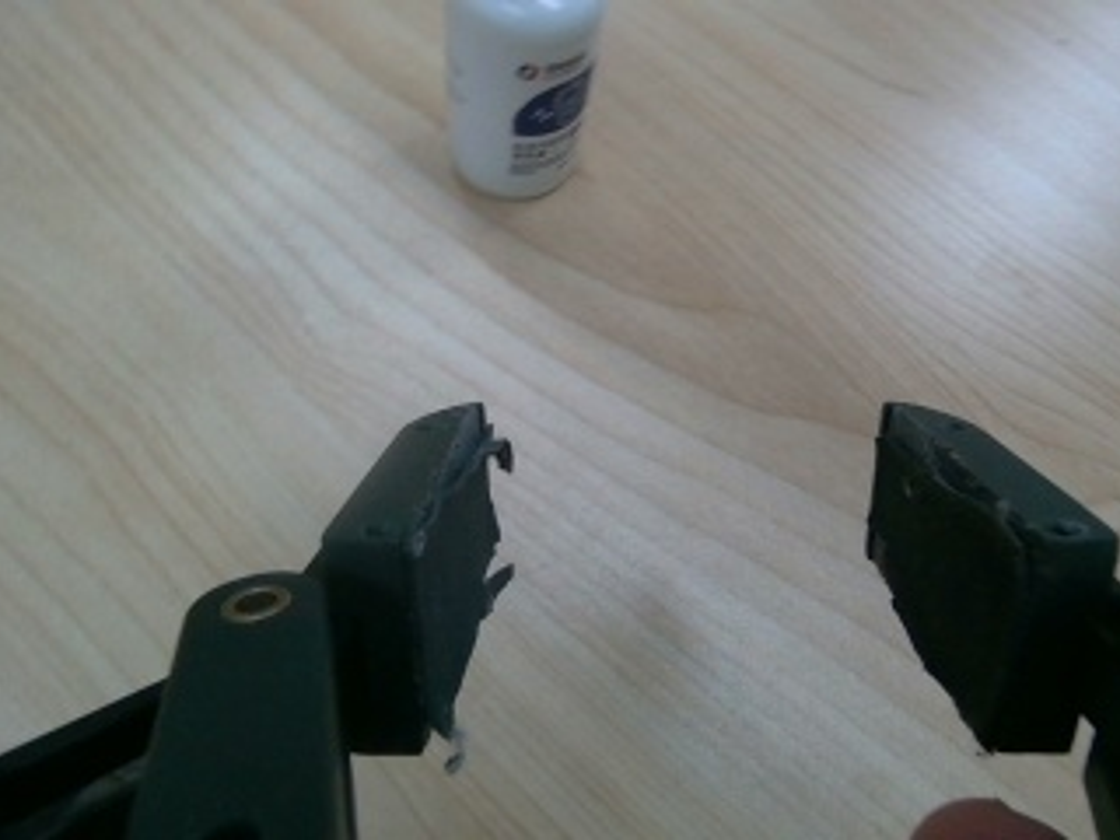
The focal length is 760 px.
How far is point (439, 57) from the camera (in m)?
0.193
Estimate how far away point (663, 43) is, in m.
0.208
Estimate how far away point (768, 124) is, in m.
0.204
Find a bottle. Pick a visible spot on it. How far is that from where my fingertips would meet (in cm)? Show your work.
Where the fingertips would meet: pixel (681, 478), depth ≈ 11.2 cm
Bottle: pixel (526, 96), depth ≈ 15.4 cm
Ahead = object depth - fingertip depth = 15.4 - 11.2 = 4.2 cm
Right of the fingertips ≈ -2.8 cm
Down from the fingertips ≈ -7.4 cm
Straight-line distance = sqrt(ahead^2 + right^2 + down^2) = sqrt(4.2^2 + (-2.8)^2 + (-7.4)^2) = 9.0 cm
